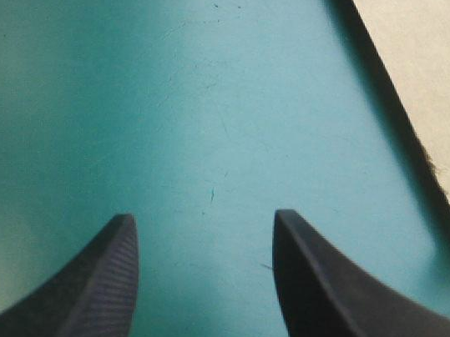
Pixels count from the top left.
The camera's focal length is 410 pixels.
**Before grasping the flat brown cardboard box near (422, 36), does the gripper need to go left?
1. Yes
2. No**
2.

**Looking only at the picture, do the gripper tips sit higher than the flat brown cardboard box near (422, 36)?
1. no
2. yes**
1.

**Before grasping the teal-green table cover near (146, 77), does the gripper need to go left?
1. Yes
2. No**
1.

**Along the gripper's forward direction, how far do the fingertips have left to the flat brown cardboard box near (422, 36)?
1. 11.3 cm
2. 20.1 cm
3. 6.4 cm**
2.

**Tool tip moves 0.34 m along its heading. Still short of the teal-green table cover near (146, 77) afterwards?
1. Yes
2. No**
2.

